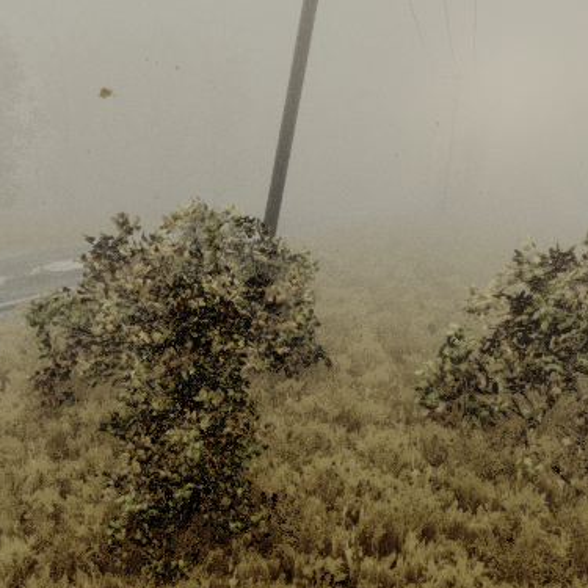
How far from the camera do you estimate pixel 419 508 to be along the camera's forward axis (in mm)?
5112

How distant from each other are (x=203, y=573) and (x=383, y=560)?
1608 mm

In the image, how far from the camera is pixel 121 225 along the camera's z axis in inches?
266

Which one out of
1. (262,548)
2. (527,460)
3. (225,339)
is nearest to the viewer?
(225,339)

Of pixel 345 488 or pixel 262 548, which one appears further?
pixel 345 488

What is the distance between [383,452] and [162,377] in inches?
132

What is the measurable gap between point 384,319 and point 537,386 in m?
4.80

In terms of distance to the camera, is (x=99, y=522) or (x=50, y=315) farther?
(x=50, y=315)

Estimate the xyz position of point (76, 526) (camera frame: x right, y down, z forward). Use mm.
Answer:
(-2050, 2180, 4469)

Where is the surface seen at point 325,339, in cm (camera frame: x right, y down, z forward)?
(60, 94, 1029)

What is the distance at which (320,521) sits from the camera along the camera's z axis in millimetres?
5077

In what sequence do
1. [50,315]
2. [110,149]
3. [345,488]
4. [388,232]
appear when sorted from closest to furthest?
[345,488]
[50,315]
[388,232]
[110,149]

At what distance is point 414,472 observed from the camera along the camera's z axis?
5.84 m

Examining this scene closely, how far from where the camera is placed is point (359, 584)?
171 inches

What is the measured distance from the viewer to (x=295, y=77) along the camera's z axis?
8827 millimetres

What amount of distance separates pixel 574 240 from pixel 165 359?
31.5m

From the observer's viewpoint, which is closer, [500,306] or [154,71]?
[500,306]

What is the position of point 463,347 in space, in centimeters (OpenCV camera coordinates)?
(217, 70, 671)

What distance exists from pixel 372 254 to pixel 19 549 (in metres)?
20.3

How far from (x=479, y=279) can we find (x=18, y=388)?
49.1 ft

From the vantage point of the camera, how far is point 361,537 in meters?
5.14

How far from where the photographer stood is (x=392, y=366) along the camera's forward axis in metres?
9.21
